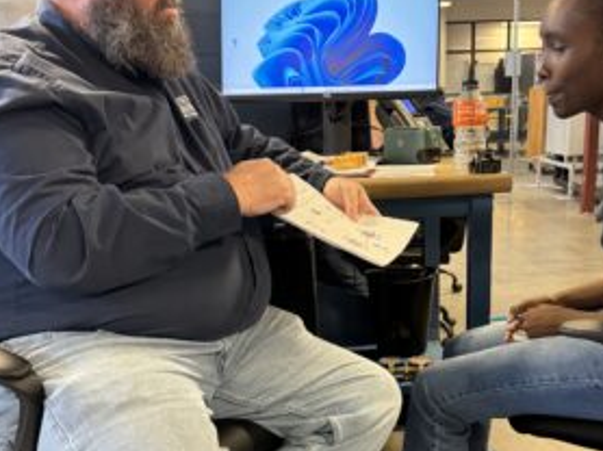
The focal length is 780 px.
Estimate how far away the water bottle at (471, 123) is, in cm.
214.5
